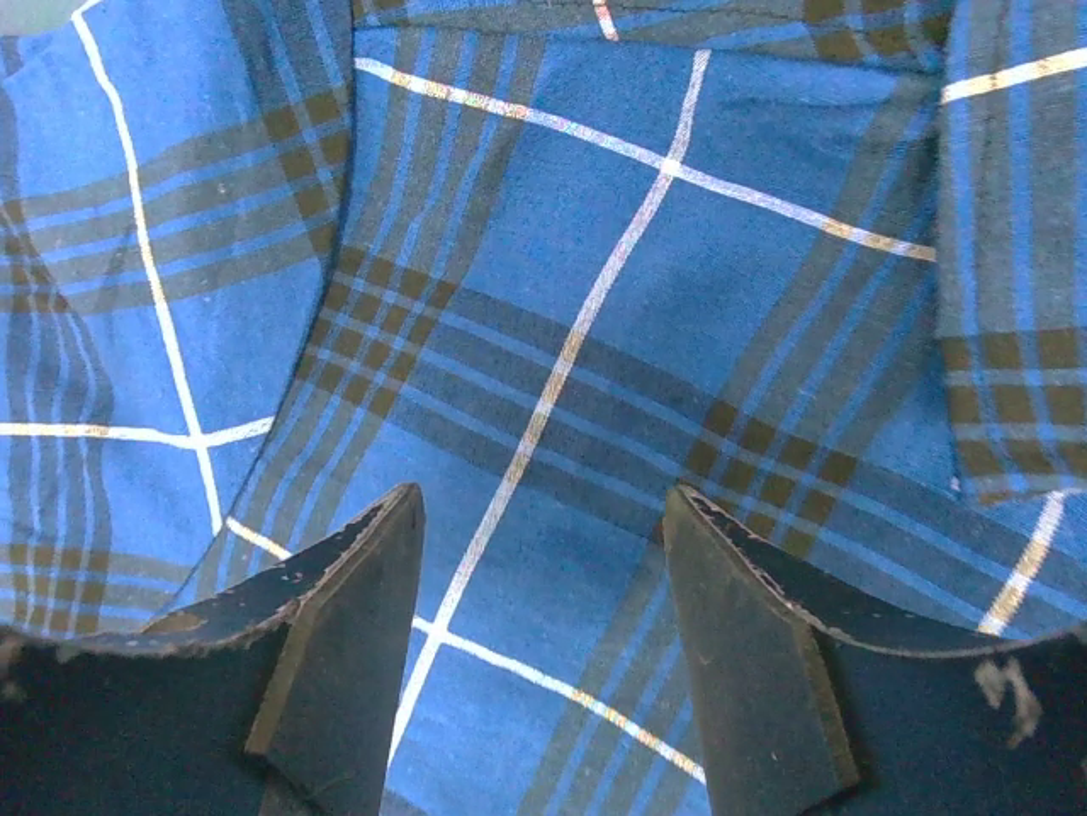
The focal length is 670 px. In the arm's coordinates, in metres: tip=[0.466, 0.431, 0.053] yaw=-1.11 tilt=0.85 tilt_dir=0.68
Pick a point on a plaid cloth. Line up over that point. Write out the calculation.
Plaid cloth: pixel (563, 305)
Going straight down, the gripper lands at: (552, 494)
Gap right in the image ~ 0.003 m
Gap up in the image ~ 0.044 m
Image right, in the arm's axes = (cos(yaw), sin(yaw)) = (cos(-1.11), sin(-1.11)) = (0.445, -0.896)
Image up, in the arm's axes = (-sin(yaw), cos(yaw)) = (0.896, 0.445)
Move = gap right * image right + gap up * image up = 0.003 * (0.445, -0.896) + 0.044 * (0.896, 0.445) = (0.041, 0.017) m
Target = tip + move = (0.466, 0.431) + (0.041, 0.017) = (0.507, 0.448) m
Length of the move = sqrt(0.041**2 + 0.017**2) = 0.044 m
Lined up already (within 0.02 m)? 0.044 >= 0.02, so no
